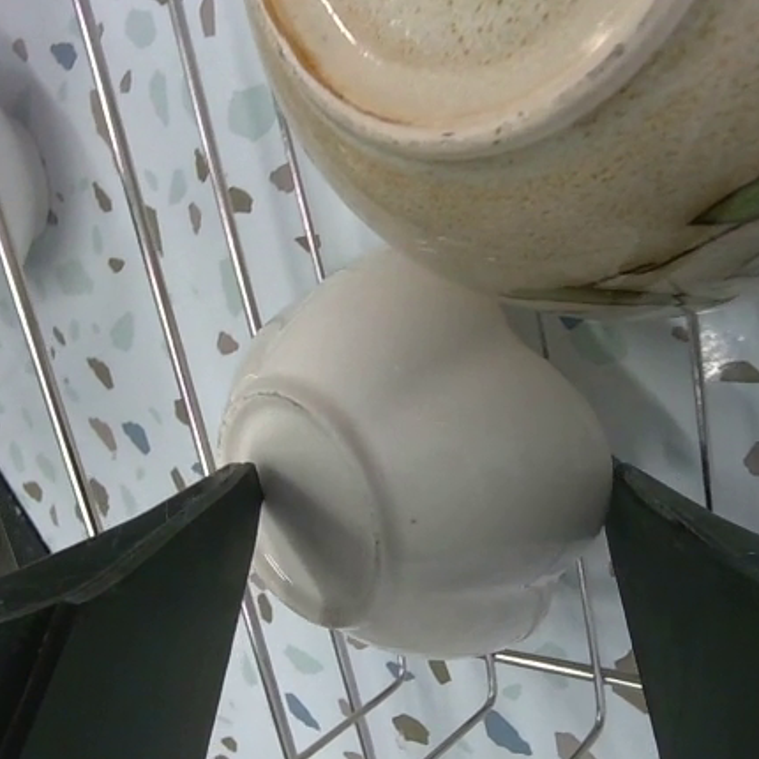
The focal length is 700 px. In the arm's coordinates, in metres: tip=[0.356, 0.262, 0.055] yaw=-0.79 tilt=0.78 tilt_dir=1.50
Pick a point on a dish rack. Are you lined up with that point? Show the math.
Dish rack: pixel (371, 747)
Spot straight below the gripper: (427, 479)
Gap right in the image ≈ -0.059 m
Gap up in the image ≈ -0.147 m
Image right, in the arm's axes = (cos(yaw), sin(yaw)) = (cos(-0.79), sin(-0.79)) = (0.704, -0.710)
Image up, in the arm's axes = (-sin(yaw), cos(yaw)) = (0.710, 0.704)
Move = gap right × image right + gap up × image up = -0.059 × (0.704, -0.710) + (-0.147) × (0.710, 0.704) = (-0.146, -0.062) m
New position = tip + move = (0.356, 0.262) + (-0.146, -0.062) = (0.210, 0.200) m
Distance to move = √((-0.146)² + (-0.062)²) = 0.159 m
Lined up (within 0.02 m)? 0.159 ≥ 0.02, so no
